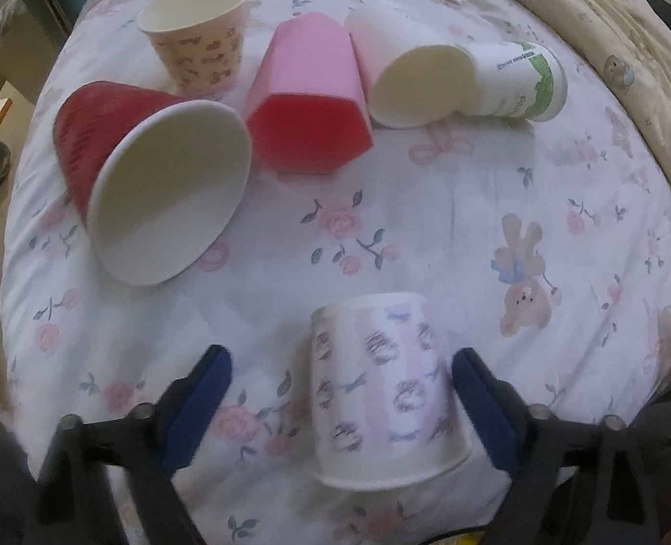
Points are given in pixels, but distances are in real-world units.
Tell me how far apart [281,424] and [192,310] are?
0.240ft

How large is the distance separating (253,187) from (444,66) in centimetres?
12.7

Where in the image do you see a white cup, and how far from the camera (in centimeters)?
(407, 70), 12.4 centimeters

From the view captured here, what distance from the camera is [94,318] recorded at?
125mm

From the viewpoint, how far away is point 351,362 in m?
0.106

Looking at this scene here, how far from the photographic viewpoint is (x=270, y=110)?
0.111 meters

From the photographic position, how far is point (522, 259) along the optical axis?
164mm

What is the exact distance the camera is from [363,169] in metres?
0.167

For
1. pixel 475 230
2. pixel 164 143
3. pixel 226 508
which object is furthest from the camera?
pixel 475 230

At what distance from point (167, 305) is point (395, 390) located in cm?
11.9

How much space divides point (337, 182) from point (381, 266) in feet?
0.175

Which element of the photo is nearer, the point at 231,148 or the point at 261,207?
the point at 231,148

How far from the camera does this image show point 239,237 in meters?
0.152

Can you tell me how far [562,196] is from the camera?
0.178 m

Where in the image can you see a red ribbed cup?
(146, 176)

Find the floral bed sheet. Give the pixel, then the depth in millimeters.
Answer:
(436, 210), 166 millimeters

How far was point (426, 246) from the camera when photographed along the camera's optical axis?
16.2cm

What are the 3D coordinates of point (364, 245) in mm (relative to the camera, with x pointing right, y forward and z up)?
(16, 159, 15)

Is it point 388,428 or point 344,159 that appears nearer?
point 388,428

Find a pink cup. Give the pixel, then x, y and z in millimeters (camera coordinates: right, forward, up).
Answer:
(310,104), at (-11, 110, 70)

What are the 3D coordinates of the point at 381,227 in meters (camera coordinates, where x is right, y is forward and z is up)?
(0.025, 0.162, 0.025)

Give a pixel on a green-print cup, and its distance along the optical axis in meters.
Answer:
(518, 84), 0.135 meters

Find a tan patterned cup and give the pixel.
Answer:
(194,31)
